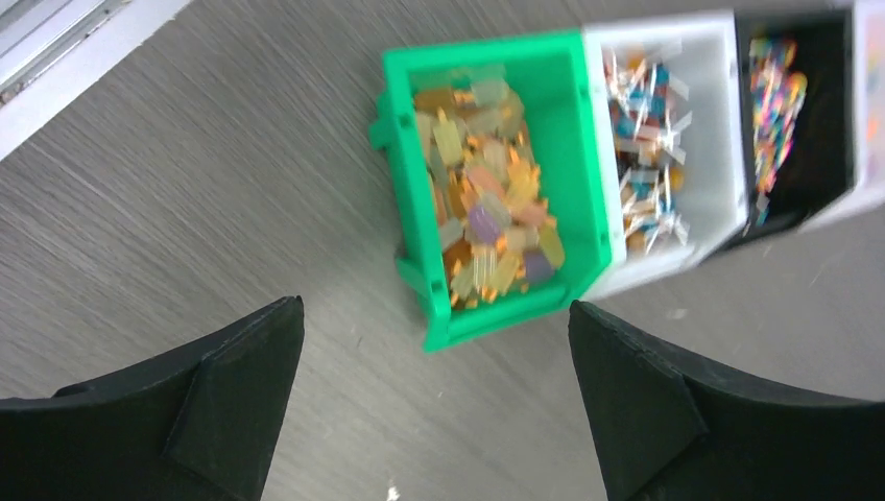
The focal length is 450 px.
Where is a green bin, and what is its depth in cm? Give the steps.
Location: (539, 63)
Opposite edges: (470, 42), (509, 325)
Size in pixels = sqrt((509 - 470)**2 + (325 - 42)**2) = 286 px
Physical size ~ 18.2 cm
Distance from the camera = focal length * physical size / size in pixels = 450 * 18.2 / 286 = 28.6 cm
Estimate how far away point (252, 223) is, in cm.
28.3
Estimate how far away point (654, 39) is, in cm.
27.6
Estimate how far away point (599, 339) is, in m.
0.122
